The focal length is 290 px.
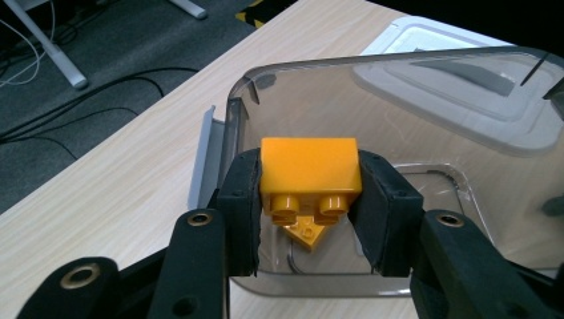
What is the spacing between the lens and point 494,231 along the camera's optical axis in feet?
0.866

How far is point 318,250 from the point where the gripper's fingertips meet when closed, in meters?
0.174

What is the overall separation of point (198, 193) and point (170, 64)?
1.489 meters

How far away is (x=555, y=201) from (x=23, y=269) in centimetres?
51.7

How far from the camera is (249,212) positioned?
0.075 metres

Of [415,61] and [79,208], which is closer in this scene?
[415,61]

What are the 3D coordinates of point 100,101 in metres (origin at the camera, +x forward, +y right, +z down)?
(1.360, -0.861, -0.275)

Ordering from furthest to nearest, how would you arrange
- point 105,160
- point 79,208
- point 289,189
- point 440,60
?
1. point 105,160
2. point 79,208
3. point 440,60
4. point 289,189

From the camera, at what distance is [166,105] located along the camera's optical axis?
0.396 m

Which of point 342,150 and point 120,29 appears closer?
point 342,150

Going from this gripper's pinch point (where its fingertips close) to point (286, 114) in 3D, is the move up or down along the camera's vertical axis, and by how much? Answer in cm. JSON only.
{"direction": "up", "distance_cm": 4.6}

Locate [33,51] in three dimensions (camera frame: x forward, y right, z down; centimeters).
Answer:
(161.1, -139.4, -61.0)

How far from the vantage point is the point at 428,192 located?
0.951ft

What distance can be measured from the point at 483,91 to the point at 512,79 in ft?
0.065

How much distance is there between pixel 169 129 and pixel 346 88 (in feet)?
0.788

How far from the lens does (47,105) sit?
4.518 feet

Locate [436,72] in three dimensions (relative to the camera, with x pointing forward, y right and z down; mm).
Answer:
(220, 119, -67)

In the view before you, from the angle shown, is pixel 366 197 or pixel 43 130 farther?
pixel 43 130

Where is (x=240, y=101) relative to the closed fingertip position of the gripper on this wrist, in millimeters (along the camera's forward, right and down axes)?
(93, -40, -49)

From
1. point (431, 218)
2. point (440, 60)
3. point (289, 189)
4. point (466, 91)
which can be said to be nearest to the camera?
point (431, 218)

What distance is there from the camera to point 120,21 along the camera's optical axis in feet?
5.736

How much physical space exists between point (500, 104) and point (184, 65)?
1457 millimetres

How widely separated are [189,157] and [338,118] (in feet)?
0.602

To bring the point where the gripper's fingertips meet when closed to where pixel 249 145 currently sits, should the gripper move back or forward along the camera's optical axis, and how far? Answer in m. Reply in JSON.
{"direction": "forward", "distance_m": 0.101}

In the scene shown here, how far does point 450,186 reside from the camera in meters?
0.291

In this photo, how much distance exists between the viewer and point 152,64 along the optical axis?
1482 millimetres

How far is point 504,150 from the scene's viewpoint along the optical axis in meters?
0.305
